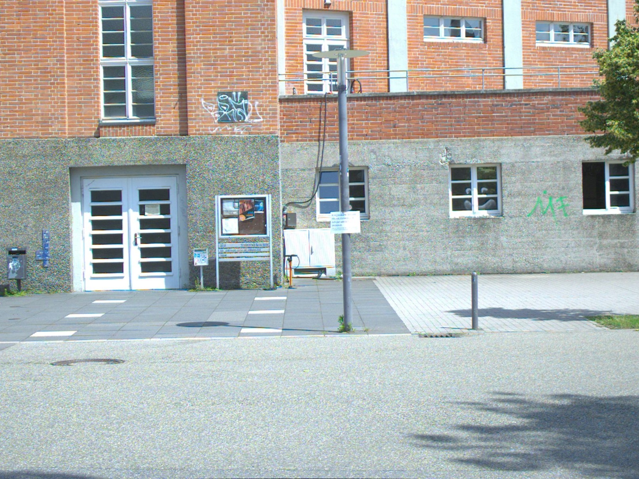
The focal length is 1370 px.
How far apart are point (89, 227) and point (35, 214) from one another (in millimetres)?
1111

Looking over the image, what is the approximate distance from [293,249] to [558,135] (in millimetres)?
6898

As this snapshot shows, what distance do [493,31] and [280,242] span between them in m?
10.1

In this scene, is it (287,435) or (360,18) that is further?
(360,18)

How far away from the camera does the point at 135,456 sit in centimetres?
847

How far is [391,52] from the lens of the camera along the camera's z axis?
3261 cm

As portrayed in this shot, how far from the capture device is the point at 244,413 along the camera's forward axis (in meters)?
10.4

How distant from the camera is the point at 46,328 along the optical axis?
2016cm

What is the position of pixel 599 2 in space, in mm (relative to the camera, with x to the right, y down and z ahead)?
(7151, -6008, 35111)

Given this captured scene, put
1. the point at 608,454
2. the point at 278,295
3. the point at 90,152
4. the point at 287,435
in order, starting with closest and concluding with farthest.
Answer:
the point at 608,454 < the point at 287,435 < the point at 278,295 < the point at 90,152

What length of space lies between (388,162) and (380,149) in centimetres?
34

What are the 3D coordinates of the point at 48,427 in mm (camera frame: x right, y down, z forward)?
(-1932, 1334, 9748)

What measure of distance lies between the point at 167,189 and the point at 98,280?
7.62 ft

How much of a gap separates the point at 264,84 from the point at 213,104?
1.10 m

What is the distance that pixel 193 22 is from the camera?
27513 millimetres

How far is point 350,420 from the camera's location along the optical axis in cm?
996

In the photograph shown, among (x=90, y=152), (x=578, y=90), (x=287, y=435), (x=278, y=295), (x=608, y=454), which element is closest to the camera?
(x=608, y=454)

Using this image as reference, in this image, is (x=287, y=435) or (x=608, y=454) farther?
(x=287, y=435)

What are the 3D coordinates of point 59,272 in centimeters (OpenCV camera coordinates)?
(-521, 65, 2739)

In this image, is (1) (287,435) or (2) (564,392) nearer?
(1) (287,435)

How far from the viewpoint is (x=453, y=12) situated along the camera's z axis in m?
33.3

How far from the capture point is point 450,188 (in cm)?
3038

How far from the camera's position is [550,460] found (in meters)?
8.44
